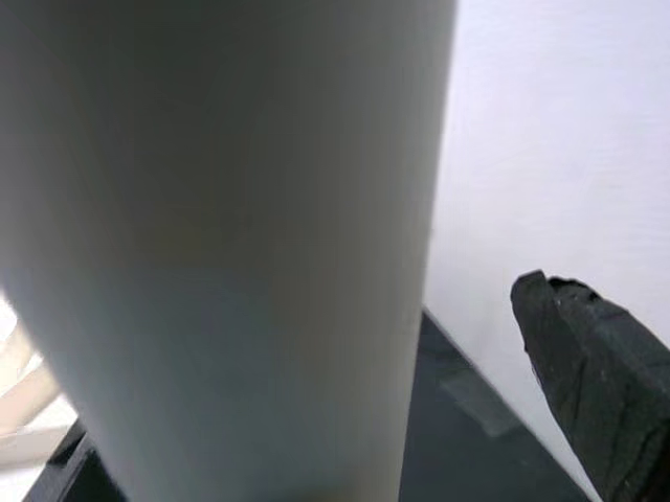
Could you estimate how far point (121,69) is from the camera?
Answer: 5.0 centimeters.
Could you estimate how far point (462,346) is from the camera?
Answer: 39.6 centimeters.
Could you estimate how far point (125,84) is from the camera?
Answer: 4.8 centimeters.
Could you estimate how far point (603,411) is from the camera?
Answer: 6.6 centimeters.
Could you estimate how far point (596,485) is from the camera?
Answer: 6.7 centimeters.
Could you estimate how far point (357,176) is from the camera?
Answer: 5.8 centimeters.
